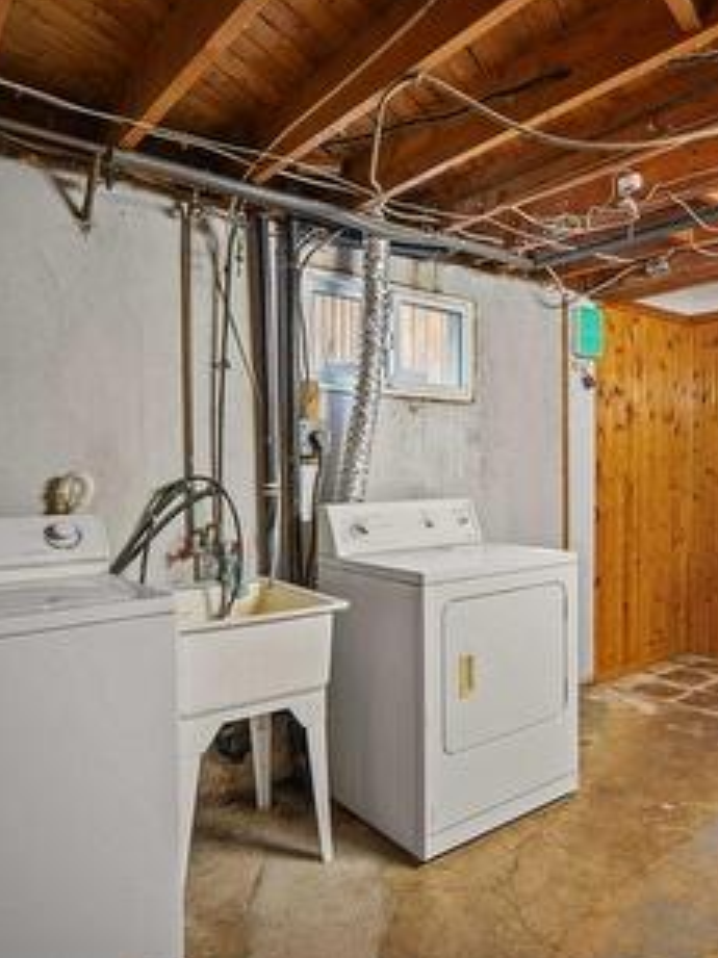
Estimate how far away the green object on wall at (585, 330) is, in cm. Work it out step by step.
Endpoints: (587, 300), (587, 360)
Real size: about 31.6 cm
Size in pixels = 360 - 300 = 60 px
Focal length: about 720 px
Distance from the camera = focal length * real size / size in pixels = 720 * 31.6 / 60 = 379.2 cm
